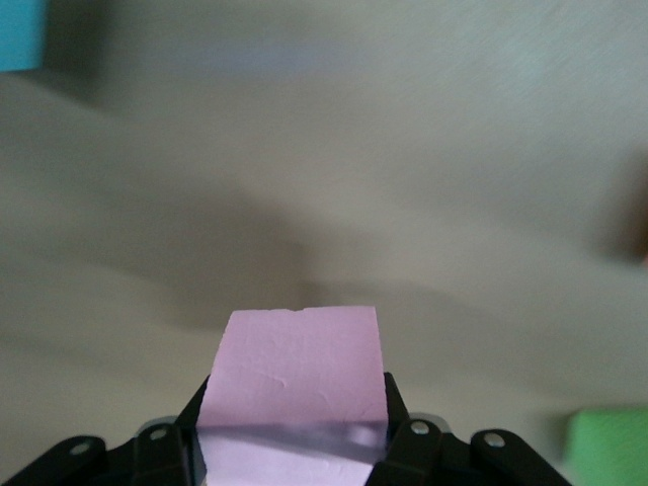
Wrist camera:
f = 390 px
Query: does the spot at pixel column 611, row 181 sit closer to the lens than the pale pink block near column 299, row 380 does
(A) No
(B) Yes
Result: A
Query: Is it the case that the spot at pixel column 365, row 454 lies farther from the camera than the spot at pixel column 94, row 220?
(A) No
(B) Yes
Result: A
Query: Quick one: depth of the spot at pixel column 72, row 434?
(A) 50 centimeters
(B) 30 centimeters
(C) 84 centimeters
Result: B
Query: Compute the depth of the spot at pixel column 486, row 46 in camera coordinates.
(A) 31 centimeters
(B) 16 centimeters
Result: B
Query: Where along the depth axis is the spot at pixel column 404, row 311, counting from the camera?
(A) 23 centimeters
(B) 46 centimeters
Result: A
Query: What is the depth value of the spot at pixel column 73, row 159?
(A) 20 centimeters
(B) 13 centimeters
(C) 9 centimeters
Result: A
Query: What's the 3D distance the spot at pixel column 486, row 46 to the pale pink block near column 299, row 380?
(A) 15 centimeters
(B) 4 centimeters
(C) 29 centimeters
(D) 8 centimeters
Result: A
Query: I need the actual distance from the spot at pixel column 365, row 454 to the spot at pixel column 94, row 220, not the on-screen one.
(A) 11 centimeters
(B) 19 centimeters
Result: B
